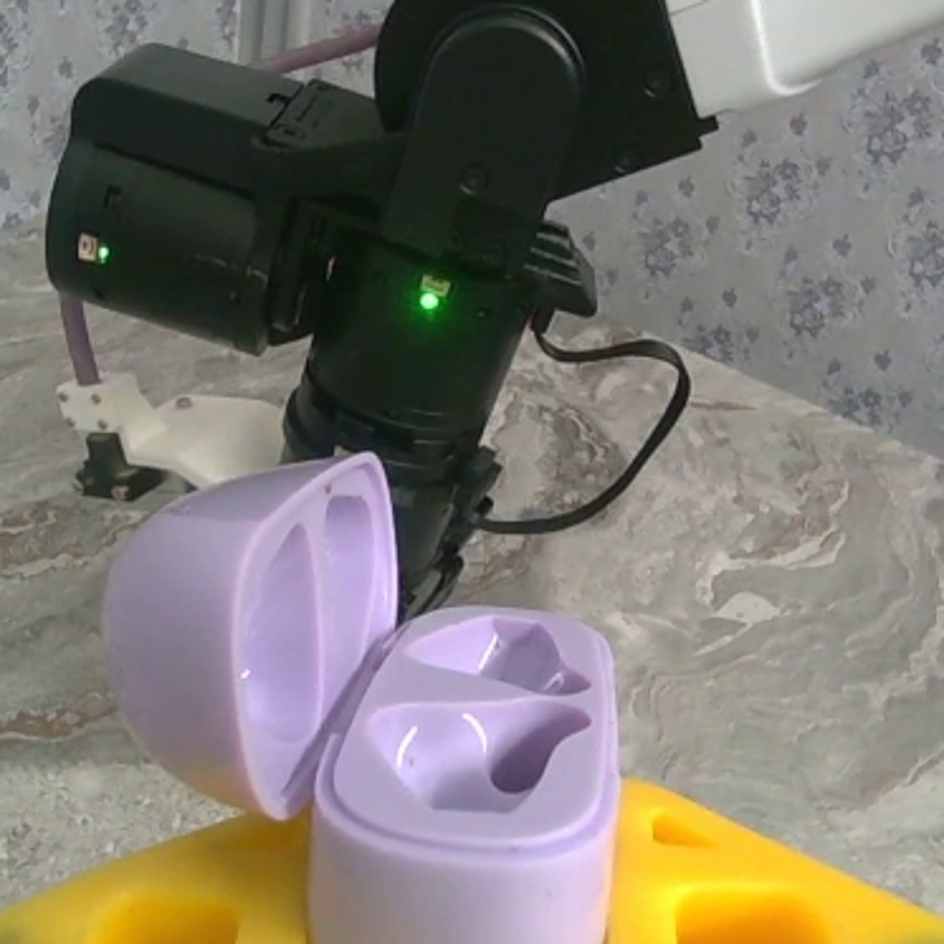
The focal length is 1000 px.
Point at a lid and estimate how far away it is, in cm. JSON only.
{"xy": [256, 593], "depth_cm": 6.6}
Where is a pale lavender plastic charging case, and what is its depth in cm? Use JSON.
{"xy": [451, 740], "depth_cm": 7.6}
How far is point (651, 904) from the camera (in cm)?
6.7
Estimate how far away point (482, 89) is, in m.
0.206
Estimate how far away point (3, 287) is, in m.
0.583
